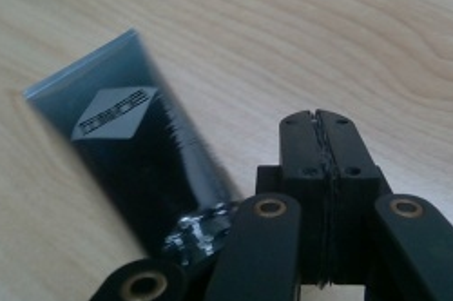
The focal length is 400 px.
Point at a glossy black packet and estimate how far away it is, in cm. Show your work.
Position in the image: (174, 180)
Edges: (99, 184), (193, 125)
Apparent size = √((193 − 99)² + (184 − 125)²) = 111 px
Actual size ≈ 4.8 cm
Depth = focal length × actual size ÷ apparent size = 400 × 4.8 ÷ 111 = 17.3 cm
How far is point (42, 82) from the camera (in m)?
0.198
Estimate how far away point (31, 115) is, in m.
0.191
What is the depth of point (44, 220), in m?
0.167
